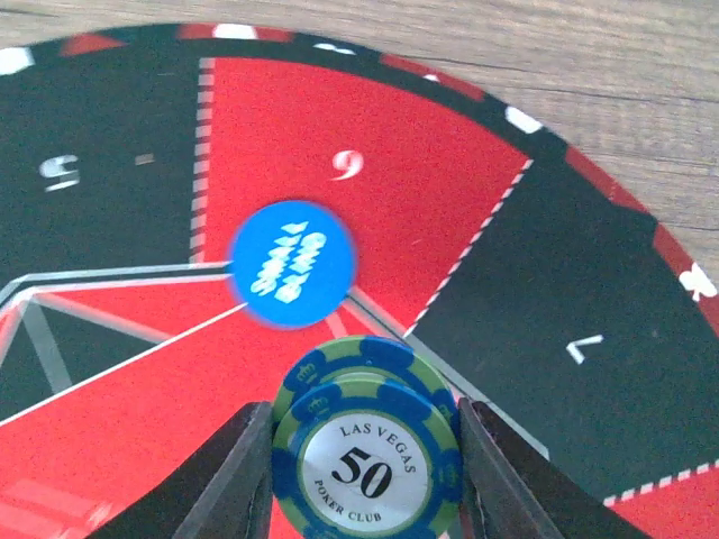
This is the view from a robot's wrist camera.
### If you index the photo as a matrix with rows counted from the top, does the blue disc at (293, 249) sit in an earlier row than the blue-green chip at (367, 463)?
yes

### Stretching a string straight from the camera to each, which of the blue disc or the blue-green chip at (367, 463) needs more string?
the blue disc

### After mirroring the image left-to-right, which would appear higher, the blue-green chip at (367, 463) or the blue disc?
the blue disc

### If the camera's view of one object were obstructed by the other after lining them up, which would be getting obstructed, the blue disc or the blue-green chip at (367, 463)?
the blue disc

